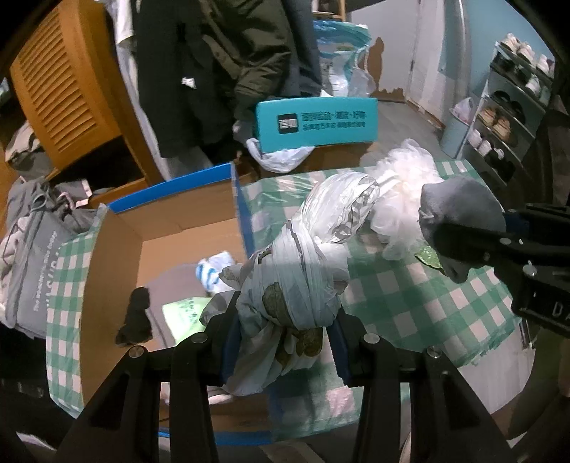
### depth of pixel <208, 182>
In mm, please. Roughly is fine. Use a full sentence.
Pixel <208, 182> sits 278mm from the camera.

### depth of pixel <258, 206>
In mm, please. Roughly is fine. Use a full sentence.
Pixel <258, 206> sits 353mm from the camera.

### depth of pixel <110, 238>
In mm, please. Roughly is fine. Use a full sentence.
Pixel <110, 238> sits 260mm from the camera.

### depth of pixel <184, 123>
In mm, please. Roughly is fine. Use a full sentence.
Pixel <184, 123> sits 472mm from the camera.

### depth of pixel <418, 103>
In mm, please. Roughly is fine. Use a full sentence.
Pixel <418, 103> sits 1316mm from the camera.

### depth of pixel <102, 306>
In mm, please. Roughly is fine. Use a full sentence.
Pixel <102, 306> sits 210mm from the camera.

